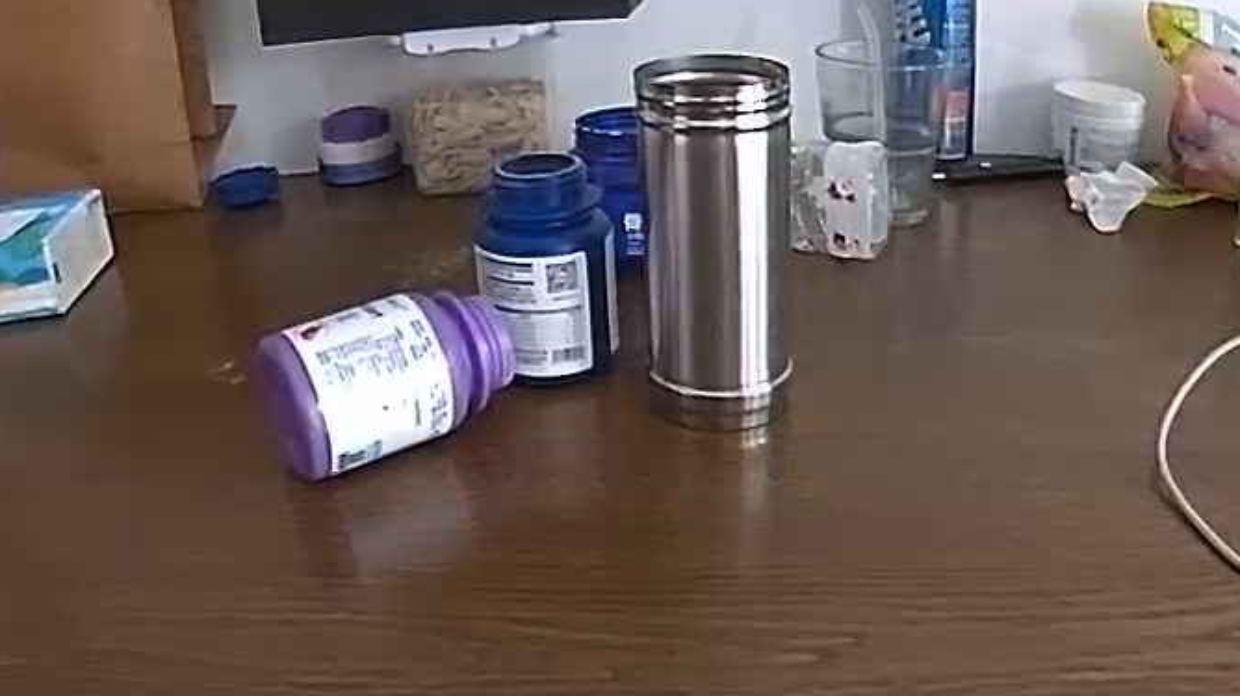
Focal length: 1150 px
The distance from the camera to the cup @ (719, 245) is 17.4 inches.
